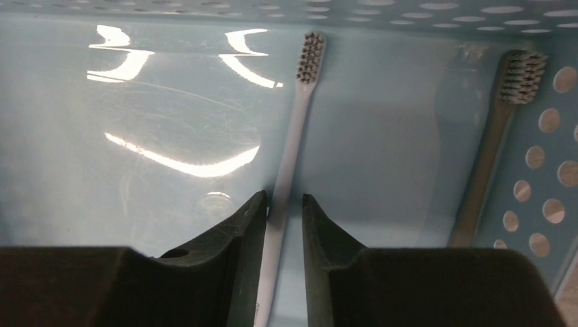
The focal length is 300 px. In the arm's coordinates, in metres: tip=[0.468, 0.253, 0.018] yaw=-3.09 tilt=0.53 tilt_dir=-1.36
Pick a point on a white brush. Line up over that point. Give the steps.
White brush: pixel (313, 44)
Going straight down, the gripper lands at: (282, 199)
Offset right in the image ≈ 0.015 m
Offset up in the image ≈ 0.072 m
Image right, in the arm's axes = (cos(yaw), sin(yaw)) = (cos(-3.09), sin(-3.09)) = (-0.999, -0.052)
Image up, in the arm's axes = (-sin(yaw), cos(yaw)) = (0.052, -0.999)
Move = offset right * image right + offset up * image up = 0.015 * (-0.999, -0.052) + 0.072 * (0.052, -0.999) = (-0.011, -0.073) m
Goal = tip + move = (0.468, 0.253) + (-0.011, -0.073) = (0.457, 0.180) m
Distance to move = sqrt((-0.011)^2 + (-0.073)^2) = 0.074 m
Lined up already (within 0.02 m)? 0.074 >= 0.02, so no
